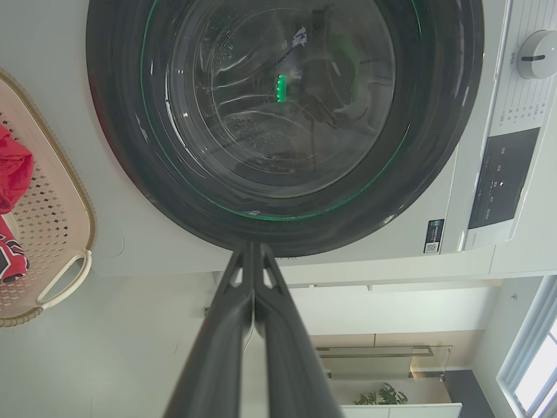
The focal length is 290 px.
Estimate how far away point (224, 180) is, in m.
0.41
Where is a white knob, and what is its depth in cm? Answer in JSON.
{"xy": [542, 54], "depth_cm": 24.8}
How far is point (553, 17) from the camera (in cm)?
23.2
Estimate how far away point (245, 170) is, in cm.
41.8
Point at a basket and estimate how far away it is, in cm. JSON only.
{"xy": [65, 235], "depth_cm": 38.1}
